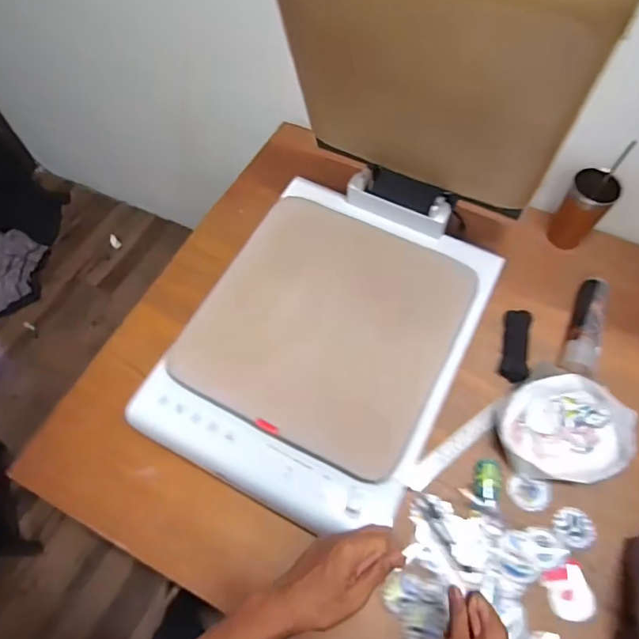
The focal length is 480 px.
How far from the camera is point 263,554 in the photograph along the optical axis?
0.698m

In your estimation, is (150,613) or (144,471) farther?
(150,613)

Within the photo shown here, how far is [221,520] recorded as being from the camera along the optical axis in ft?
2.410

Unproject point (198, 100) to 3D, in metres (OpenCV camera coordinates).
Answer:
(-0.542, -0.981, 2.177)

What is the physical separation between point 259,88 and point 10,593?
7.027ft

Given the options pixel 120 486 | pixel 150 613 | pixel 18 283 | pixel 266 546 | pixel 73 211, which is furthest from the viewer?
pixel 73 211

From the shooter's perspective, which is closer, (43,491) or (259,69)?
(43,491)

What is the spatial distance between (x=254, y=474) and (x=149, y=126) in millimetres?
1997

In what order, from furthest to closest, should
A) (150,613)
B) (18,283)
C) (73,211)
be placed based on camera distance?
(73,211) > (18,283) > (150,613)

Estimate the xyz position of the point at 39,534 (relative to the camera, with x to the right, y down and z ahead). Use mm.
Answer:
(-855, 659, 1494)

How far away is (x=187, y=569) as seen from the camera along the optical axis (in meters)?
0.709

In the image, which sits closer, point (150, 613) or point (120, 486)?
point (120, 486)

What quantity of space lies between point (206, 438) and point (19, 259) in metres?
1.629

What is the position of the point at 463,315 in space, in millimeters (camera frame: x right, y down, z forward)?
(235, -5, 785)

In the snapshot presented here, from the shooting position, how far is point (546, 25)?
0.496 metres

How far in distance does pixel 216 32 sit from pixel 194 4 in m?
0.125

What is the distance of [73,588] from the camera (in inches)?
56.70

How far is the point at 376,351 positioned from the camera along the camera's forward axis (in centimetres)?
75.3

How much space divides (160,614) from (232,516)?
0.809m

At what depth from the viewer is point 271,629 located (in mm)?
463

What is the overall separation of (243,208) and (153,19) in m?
1.468

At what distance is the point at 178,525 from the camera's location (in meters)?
0.745

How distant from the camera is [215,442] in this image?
71.8 cm
